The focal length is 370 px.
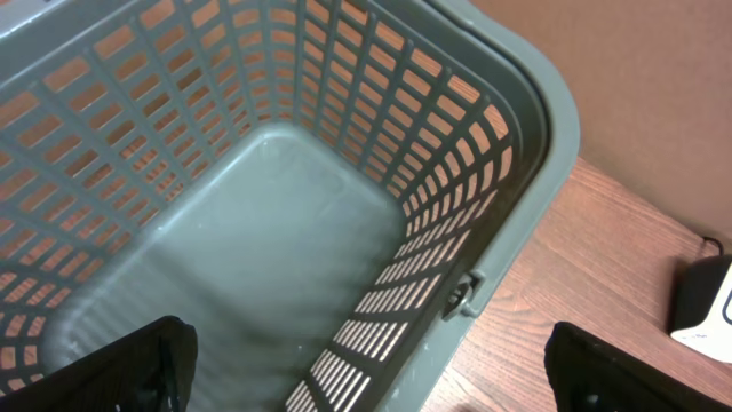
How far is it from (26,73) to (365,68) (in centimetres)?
23.0

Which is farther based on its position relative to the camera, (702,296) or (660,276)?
(660,276)

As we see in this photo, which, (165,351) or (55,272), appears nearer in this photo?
(165,351)

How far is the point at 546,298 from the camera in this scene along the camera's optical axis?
19.20 inches

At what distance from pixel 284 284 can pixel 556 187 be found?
1.028 feet

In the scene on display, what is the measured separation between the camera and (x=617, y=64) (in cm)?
46.4

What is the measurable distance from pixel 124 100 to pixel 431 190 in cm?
29.9

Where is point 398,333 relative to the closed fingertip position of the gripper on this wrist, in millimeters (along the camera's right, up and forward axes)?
(20, -44, 131)

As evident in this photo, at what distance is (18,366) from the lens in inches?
12.64

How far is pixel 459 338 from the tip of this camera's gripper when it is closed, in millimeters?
96

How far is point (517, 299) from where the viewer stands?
0.48m

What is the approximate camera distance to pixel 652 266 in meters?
0.53

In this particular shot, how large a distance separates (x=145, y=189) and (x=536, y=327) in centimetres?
48.2

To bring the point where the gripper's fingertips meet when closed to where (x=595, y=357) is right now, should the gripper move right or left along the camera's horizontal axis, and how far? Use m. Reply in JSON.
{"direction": "right", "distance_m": 0.048}

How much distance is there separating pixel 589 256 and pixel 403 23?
43.7 cm

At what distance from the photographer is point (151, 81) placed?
331 millimetres

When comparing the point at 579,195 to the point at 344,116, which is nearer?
the point at 344,116

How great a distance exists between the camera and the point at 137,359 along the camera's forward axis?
0.08m

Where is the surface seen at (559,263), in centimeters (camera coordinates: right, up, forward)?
(26.4, -7.8, 50.8)

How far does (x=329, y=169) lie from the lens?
47.5 cm

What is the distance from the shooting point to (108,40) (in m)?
0.26

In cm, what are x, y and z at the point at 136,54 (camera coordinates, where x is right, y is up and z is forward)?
(-17.0, 11.2, 27.1)

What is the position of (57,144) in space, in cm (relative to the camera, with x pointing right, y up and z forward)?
(-22.6, 4.5, 26.9)

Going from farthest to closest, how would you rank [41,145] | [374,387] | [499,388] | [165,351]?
[499,388], [41,145], [374,387], [165,351]

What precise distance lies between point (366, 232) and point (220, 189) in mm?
183

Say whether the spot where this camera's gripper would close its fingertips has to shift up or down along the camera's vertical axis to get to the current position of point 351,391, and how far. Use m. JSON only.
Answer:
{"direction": "down", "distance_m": 0.077}

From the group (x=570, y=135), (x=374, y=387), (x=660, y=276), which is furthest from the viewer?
(x=660, y=276)
